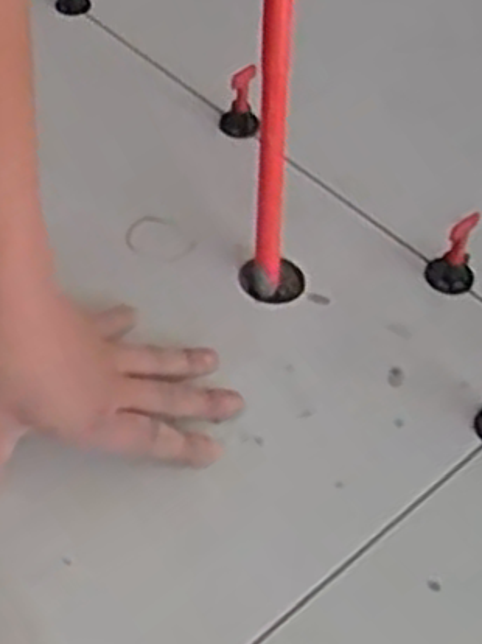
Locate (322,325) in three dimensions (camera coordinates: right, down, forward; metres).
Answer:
(0.050, 0.002, 0.676)

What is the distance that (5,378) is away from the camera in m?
0.54

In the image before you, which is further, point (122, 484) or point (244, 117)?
point (244, 117)

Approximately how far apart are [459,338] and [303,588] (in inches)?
7.26

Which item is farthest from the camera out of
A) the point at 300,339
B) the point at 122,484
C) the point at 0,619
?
the point at 300,339

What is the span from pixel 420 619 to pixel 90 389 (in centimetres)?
19.5

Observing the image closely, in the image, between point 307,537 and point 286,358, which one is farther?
point 286,358

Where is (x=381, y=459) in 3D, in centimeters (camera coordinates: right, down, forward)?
(7.6, 7.4, 61.4)

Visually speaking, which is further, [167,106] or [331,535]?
[167,106]

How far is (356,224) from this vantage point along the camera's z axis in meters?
0.73

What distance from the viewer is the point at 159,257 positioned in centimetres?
71.4

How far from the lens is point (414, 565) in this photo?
1.886 ft

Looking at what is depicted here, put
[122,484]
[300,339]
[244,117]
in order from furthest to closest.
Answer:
[244,117]
[300,339]
[122,484]

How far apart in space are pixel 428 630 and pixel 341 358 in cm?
16.5

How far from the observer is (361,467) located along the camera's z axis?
61.0cm

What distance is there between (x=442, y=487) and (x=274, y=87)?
9.56 inches

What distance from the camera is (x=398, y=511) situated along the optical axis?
1.954ft

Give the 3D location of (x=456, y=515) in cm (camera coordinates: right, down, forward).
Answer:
(11.1, 9.9, 59.4)

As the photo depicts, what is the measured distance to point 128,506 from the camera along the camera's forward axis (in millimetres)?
594

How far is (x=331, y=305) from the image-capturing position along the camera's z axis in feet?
2.24

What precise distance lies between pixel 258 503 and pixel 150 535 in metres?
0.06

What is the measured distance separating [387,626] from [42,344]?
0.22 metres

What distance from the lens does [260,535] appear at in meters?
0.59
